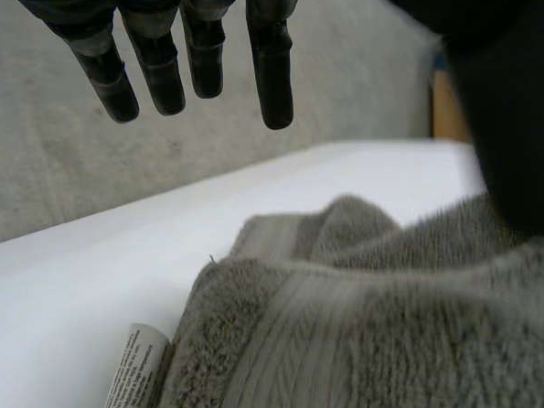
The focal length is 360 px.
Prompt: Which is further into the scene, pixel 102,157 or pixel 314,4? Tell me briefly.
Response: Looking at pixel 102,157 and pixel 314,4, the one further back is pixel 314,4.

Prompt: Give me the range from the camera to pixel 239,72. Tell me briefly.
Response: The camera is separated from pixel 239,72 by 0.728 metres.

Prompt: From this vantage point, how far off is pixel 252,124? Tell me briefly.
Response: The z-distance from the camera to pixel 252,124 is 0.767 metres.

